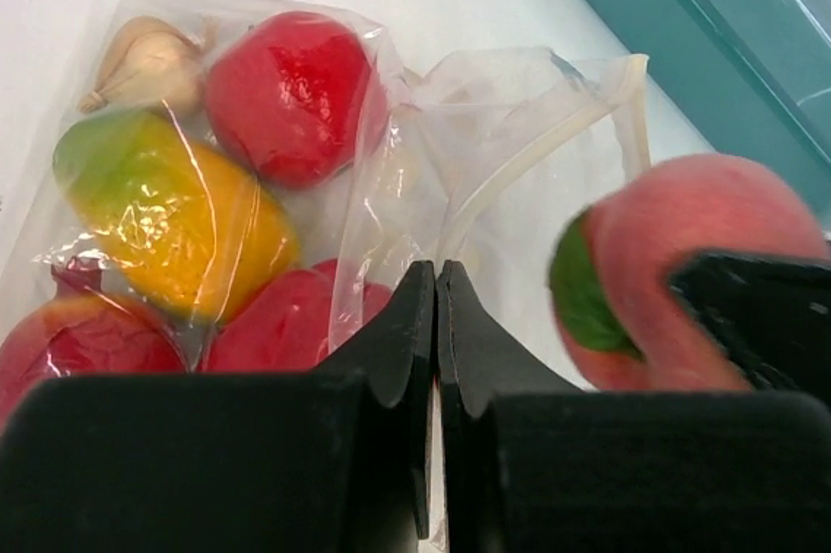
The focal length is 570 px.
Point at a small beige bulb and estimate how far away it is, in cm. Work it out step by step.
Pixel: (148, 64)
Endpoints: (101, 62), (204, 76)
Size in the image = sqrt((204 - 101)^2 + (76 - 62)^2) = 104 px
True size ≈ 4.8 cm
Distance = focal length * true size / size in the image = 570 * 4.8 / 104 = 26.3 cm
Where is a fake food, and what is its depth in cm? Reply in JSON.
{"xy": [177, 210], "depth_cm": 22.2}
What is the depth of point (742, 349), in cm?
11.5
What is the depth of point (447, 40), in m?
0.348
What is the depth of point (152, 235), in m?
0.217
